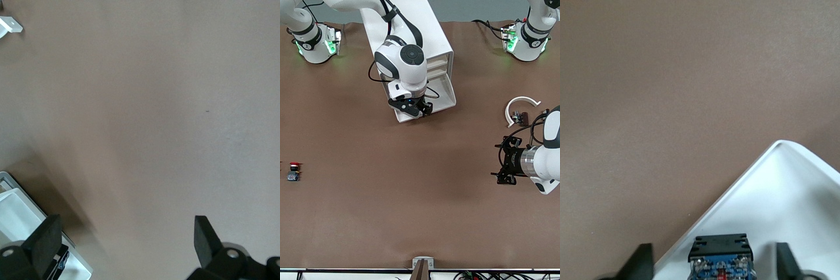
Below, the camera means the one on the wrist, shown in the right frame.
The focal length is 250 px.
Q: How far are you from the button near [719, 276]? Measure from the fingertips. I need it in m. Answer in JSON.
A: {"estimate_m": 0.030}
